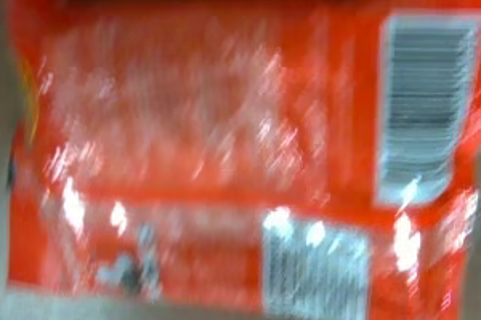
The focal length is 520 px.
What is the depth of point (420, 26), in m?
0.109
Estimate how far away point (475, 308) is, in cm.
16.7
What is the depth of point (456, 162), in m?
0.121
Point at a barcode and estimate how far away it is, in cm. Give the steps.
Position in the image: (430, 40)
Endpoints: (426, 202), (433, 15)
Size in the image = sqrt((433 - 426)^2 + (202 - 15)^2) = 187 px
Physical size ≈ 4.3 cm
Depth = focal length * physical size / size in the image = 520 * 4.3 / 187 = 12.0 cm
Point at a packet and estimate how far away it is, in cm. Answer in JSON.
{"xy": [257, 132], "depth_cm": 12.9}
